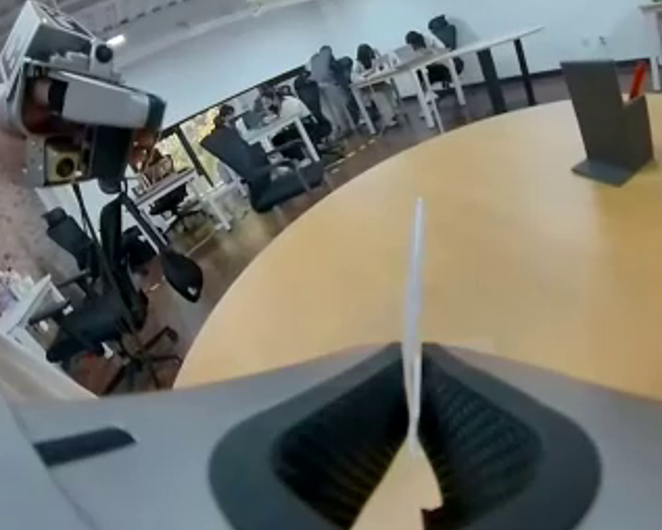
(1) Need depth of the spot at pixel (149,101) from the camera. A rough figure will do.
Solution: Approximately 21 centimetres.
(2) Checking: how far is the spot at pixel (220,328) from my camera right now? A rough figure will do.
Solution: Approximately 50 centimetres.
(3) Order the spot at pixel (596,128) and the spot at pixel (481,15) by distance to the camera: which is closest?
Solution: The spot at pixel (596,128).
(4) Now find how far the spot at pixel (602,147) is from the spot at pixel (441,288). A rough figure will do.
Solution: Approximately 29 centimetres.
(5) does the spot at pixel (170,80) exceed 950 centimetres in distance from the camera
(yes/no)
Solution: No.
